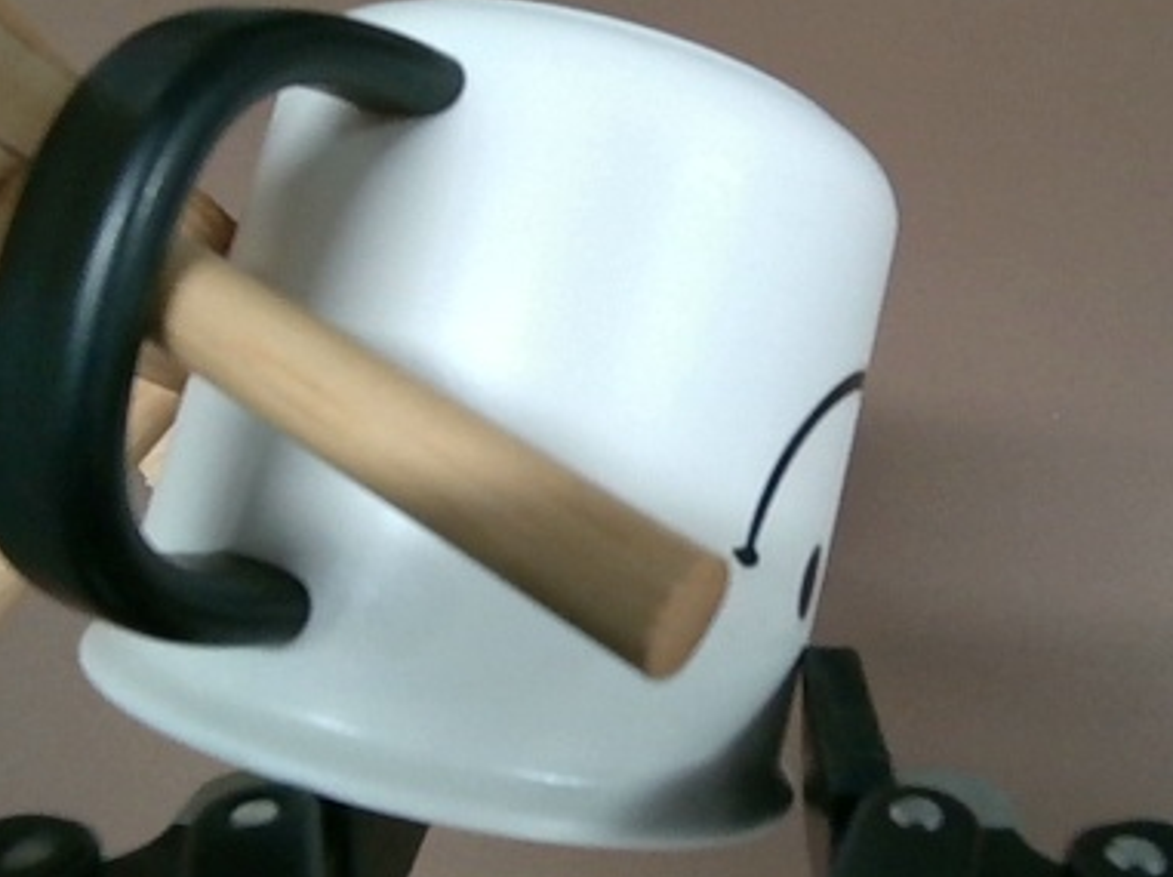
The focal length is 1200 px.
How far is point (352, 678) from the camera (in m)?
0.121
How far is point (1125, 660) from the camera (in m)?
0.407
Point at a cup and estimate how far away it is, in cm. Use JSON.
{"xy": [629, 253], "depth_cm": 12.5}
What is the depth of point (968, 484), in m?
0.419
